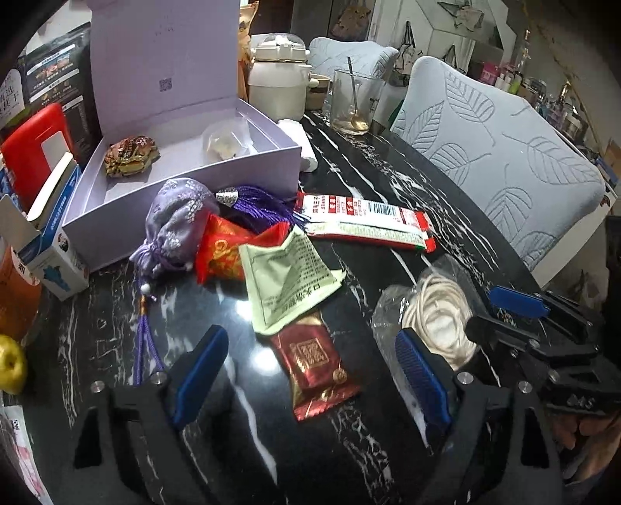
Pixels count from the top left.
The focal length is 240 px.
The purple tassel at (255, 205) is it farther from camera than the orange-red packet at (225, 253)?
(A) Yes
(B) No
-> A
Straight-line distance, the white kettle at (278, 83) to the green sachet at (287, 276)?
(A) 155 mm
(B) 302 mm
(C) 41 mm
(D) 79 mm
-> B
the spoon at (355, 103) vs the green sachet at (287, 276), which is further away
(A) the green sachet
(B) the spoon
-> B
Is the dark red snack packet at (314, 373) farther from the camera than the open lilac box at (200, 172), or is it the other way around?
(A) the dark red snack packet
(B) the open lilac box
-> B
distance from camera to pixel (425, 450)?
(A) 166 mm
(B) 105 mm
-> B
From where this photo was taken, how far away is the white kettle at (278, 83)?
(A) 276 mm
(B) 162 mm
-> A
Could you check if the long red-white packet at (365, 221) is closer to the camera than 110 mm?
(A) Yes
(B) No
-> B
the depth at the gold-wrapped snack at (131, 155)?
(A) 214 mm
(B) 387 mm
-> A
